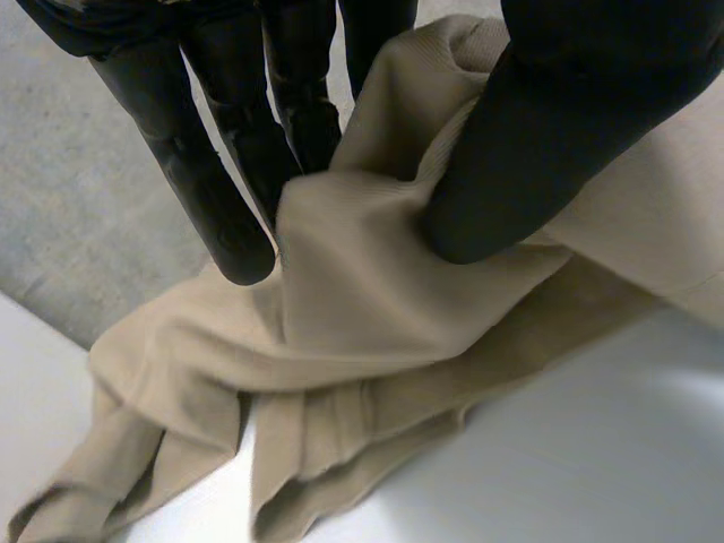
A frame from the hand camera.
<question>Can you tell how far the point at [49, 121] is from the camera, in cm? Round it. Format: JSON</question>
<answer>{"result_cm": 44}</answer>
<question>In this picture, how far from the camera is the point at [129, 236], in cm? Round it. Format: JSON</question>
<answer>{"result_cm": 50}</answer>
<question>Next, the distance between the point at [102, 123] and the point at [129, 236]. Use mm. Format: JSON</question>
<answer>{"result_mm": 122}</answer>
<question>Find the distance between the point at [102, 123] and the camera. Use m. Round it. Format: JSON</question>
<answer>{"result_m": 0.46}</answer>
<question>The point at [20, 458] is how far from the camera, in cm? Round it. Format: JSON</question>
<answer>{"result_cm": 35}</answer>
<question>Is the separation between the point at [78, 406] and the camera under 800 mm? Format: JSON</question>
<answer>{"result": true}</answer>
